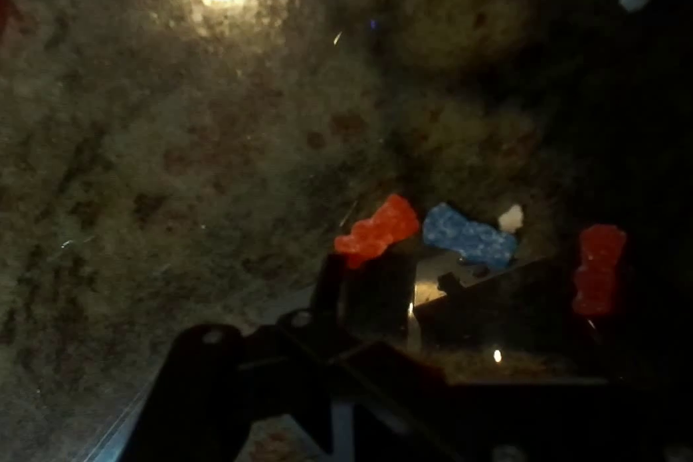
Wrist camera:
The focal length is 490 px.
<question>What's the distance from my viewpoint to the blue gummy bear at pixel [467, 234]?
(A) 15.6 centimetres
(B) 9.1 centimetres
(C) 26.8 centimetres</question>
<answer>(A)</answer>
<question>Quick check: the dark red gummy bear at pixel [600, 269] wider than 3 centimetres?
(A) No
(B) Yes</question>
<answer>(A)</answer>
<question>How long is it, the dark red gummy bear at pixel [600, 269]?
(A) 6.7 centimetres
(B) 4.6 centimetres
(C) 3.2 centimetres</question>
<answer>(C)</answer>
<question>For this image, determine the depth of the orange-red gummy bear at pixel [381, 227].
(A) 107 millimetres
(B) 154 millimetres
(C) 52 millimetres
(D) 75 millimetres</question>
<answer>(B)</answer>
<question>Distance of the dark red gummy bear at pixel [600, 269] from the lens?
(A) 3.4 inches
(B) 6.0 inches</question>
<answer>(B)</answer>
